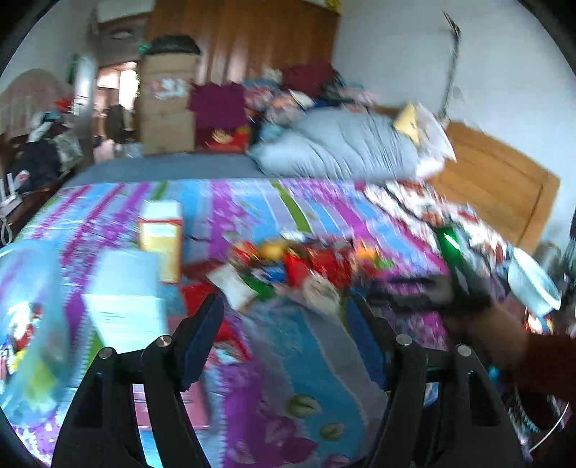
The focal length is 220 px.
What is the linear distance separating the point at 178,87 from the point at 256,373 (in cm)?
182.8

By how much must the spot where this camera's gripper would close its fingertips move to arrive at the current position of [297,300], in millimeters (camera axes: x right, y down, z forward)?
(17, 72, 252)

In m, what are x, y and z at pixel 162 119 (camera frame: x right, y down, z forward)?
(-0.925, -0.890, 1.266)

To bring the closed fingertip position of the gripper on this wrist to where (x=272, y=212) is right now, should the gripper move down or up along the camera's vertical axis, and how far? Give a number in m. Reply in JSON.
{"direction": "up", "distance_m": 0.120}

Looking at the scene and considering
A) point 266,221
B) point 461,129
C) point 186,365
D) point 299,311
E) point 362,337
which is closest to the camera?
point 186,365

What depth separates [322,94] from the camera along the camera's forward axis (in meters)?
1.503

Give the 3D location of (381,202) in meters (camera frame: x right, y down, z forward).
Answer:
(0.411, -0.164, 0.896)

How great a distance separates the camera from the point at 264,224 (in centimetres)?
61.7

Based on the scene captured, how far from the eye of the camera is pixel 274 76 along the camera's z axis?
5.277 ft

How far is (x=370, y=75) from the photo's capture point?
1.373 metres

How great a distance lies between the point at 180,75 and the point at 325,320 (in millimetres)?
1830

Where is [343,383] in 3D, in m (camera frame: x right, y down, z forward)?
(0.082, 0.207, 0.265)

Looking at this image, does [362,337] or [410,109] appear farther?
[410,109]

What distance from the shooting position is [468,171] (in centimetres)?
83.2

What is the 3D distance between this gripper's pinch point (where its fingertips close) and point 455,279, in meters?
0.190

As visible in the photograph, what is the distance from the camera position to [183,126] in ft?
4.423

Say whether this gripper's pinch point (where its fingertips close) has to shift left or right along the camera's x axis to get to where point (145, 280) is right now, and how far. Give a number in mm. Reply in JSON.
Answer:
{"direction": "left", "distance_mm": 105}

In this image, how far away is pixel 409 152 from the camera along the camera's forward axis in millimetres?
954

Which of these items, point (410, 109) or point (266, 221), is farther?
point (410, 109)

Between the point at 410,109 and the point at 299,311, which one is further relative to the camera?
the point at 410,109

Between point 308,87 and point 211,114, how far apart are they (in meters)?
0.813

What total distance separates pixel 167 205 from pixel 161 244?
0.072 metres

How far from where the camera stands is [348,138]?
1004 millimetres

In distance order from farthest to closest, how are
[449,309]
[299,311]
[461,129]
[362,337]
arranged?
[461,129] > [299,311] > [449,309] > [362,337]

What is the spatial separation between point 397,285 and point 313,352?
16.8 centimetres

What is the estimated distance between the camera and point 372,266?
0.495 m

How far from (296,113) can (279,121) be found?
147 millimetres
